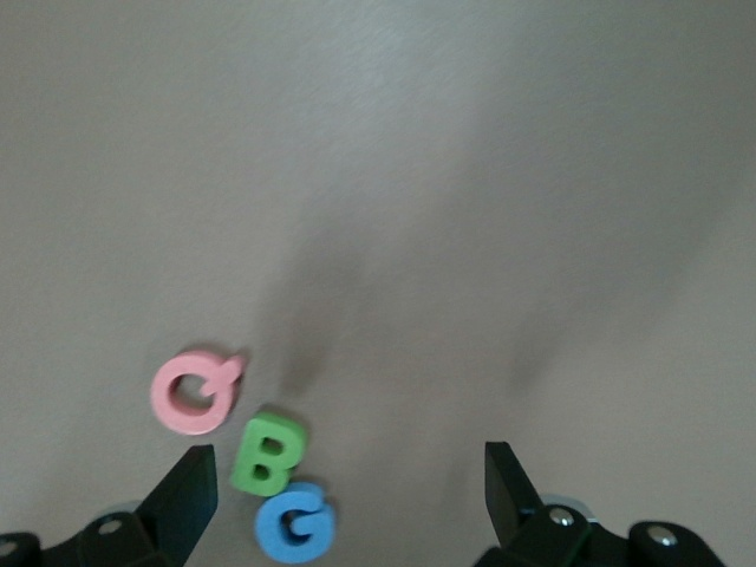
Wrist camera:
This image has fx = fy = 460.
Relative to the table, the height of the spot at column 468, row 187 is 0.0 cm.
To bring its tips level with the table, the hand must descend 2.6 cm.
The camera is 18.5 cm above the table.
